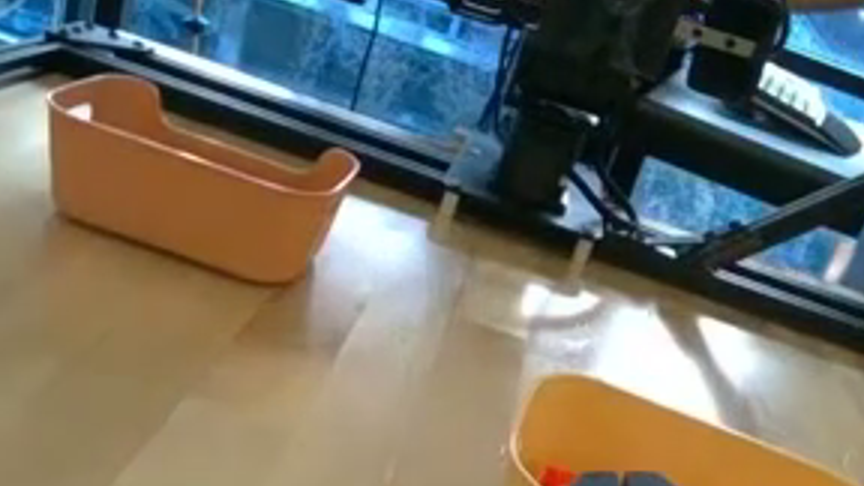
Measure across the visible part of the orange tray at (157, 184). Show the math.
Real size ≈ 14.5 cm
Opposite edges: (53, 131), (328, 227)
Size in pixels = sqrt((328 - 53)^2 + (227 - 131)^2) = 291 px
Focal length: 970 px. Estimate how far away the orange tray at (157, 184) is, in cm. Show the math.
Distance = focal length * real size / size in pixels = 970 * 14.5 / 291 = 48.3 cm
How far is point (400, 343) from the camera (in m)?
0.521
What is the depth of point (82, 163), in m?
0.494
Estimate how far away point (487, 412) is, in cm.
48.5
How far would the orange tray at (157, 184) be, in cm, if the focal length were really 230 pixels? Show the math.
Distance = focal length * real size / size in pixels = 230 * 14.5 / 291 = 11.5 cm
